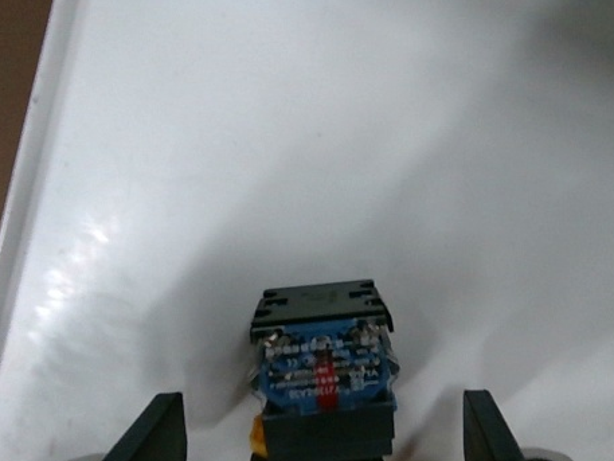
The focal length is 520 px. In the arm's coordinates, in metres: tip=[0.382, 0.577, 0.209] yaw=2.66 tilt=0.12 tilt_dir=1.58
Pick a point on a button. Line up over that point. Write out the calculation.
Button: at (324, 394)
Where the gripper would land: (323, 403)
Gap right in the picture ≈ 0.001 m
Gap up in the picture ≈ 0.016 m
Picture right, in the arm's axes = (cos(yaw), sin(yaw)) = (cos(2.66), sin(2.66)) = (-0.886, 0.463)
Picture up, in the arm's axes = (-sin(yaw), cos(yaw)) = (-0.463, -0.886)
Move = gap right × picture right + gap up × picture up = 0.001 × (-0.886, 0.463) + 0.016 × (-0.463, -0.886) = (-0.008, -0.014) m
New position = tip + move = (0.382, 0.577) + (-0.008, -0.014) = (0.374, 0.563) m
Length of the move = √((-0.008)² + (-0.014)²) = 0.016 m
Lined up before the move (within 0.02 m)? 0.016 < 0.02, so yes
